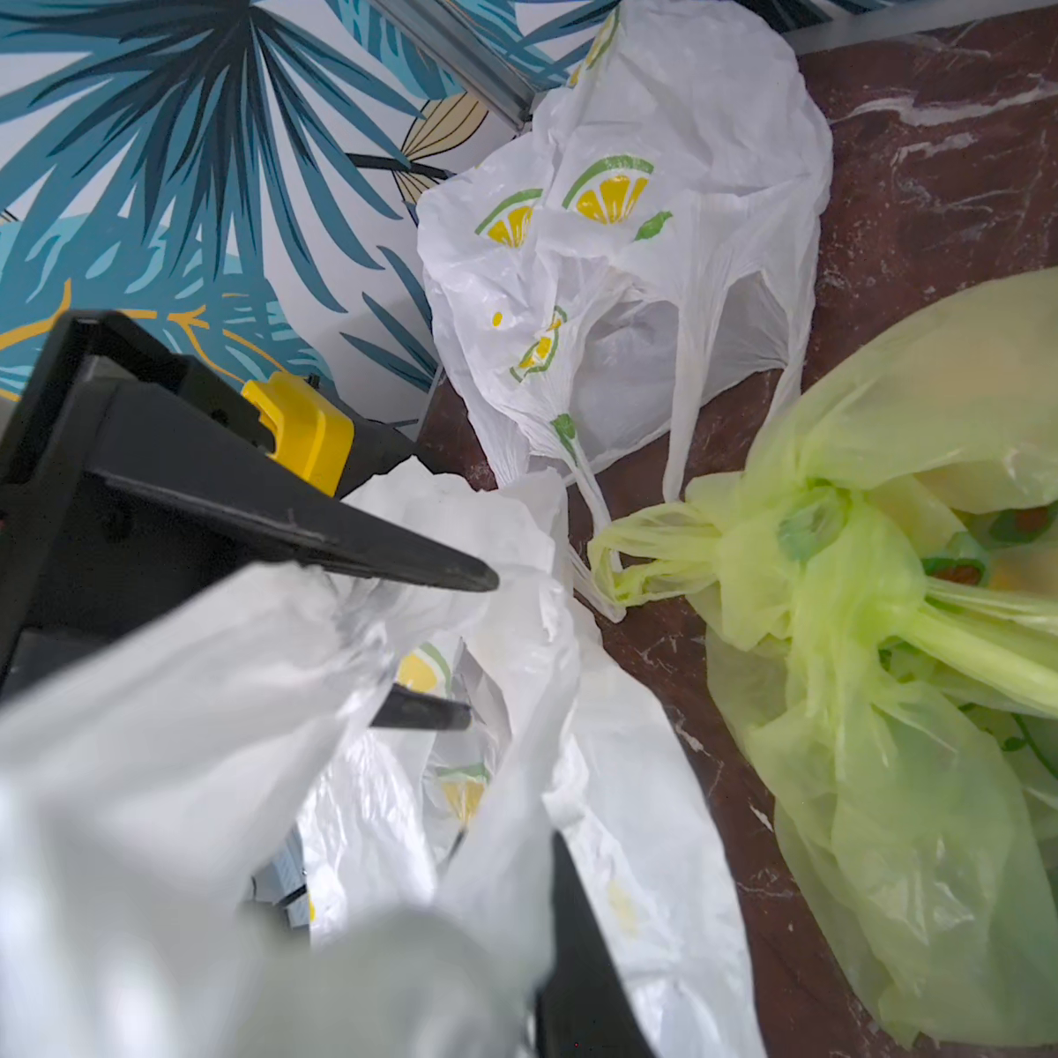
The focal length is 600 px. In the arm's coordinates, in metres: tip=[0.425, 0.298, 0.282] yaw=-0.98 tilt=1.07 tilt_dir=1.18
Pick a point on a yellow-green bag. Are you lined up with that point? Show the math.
Yellow-green bag: pixel (954, 459)
Where the gripper would land if lowered vertically: (839, 810)
Gap right in the picture ≈ 0.055 m
Gap up in the picture ≈ 0.096 m
Picture right, in the arm's axes = (cos(yaw), sin(yaw)) = (cos(-0.98), sin(-0.98)) = (0.557, -0.830)
Picture up, in the arm's axes = (-sin(yaw), cos(yaw)) = (0.830, 0.557)
Move = gap right × picture right + gap up × picture up = 0.055 × (0.557, -0.830) + 0.096 × (0.830, 0.557) = (0.110, 0.008) m
New position = tip + move = (0.425, 0.298) + (0.110, 0.008) = (0.535, 0.306) m
Length of the move = √(0.110² + 0.008²) = 0.110 m
Lined up (within 0.02 m)? 0.110 ≥ 0.02, so no
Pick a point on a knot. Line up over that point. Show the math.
Knot: pixel (809, 532)
Where the gripper would land if lowered vertically: (839, 810)
Gap right in the picture ≈ 0.014 m (measured in the arm's xy plane; from this camera angle, the point appears left of the landing spot)
Gap up in the picture ≈ 0.081 m
Picture right, in the arm's axes = (cos(yaw), sin(yaw)) = (cos(-0.98), sin(-0.98)) = (0.557, -0.830)
Picture up, in the arm's axes = (-sin(yaw), cos(yaw)) = (0.830, 0.557)
Move = gap right × picture right + gap up × picture up = 0.014 × (0.557, -0.830) + 0.081 × (0.830, 0.557) = (0.075, 0.033) m
New position = tip + move = (0.425, 0.298) + (0.075, 0.033) = (0.500, 0.331) m
Length of the move = √(0.075² + 0.033²) = 0.082 m
Lined up to begin with (within 0.02 m)? 0.082 ≥ 0.02, so no
